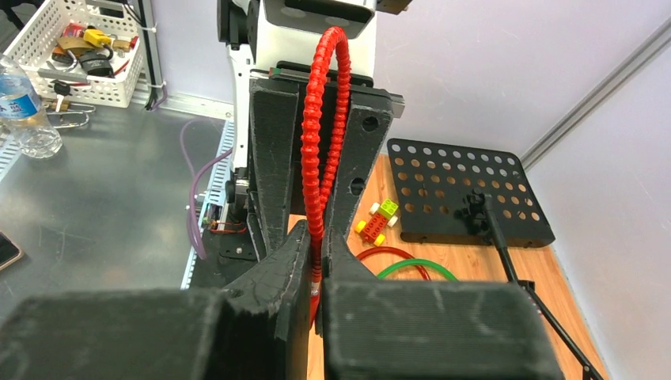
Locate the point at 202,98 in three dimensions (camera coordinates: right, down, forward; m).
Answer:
(-0.315, -0.219, 0.827)

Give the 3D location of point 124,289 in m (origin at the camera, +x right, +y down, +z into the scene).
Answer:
(-0.334, 0.163, 0.543)

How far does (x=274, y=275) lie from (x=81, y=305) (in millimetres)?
54

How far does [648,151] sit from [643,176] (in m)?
0.052

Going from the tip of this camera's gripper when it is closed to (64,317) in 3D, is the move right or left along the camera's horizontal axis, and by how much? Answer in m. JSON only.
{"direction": "left", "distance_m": 0.020}

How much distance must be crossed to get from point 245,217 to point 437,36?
53.9cm

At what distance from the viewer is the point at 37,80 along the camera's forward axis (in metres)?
0.669

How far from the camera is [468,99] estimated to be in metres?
0.834

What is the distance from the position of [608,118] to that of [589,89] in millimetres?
83

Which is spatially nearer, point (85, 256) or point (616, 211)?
point (85, 256)

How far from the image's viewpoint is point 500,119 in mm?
882

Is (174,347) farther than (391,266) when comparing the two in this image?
No

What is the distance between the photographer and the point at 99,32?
0.827 metres

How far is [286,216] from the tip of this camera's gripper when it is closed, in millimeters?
25

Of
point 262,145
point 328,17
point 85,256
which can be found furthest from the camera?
point 85,256

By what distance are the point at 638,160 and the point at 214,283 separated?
890 millimetres

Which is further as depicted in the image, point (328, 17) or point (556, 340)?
point (556, 340)

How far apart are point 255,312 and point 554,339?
0.861 m

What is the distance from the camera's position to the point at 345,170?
0.168 metres

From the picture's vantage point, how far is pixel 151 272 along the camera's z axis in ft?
1.869

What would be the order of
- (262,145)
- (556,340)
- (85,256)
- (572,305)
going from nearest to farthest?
(262,145), (85,256), (556,340), (572,305)

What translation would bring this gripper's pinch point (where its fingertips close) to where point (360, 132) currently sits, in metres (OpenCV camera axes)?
(0.019, -0.044, 0.011)

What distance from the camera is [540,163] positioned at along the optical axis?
956 millimetres

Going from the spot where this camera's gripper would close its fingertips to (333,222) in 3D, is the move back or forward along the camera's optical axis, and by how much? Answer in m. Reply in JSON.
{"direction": "forward", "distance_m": 0.023}

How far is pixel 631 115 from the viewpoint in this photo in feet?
2.428

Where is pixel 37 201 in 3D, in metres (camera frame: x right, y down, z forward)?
(-0.516, 0.023, 0.589)

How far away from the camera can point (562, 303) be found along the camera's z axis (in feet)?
2.498
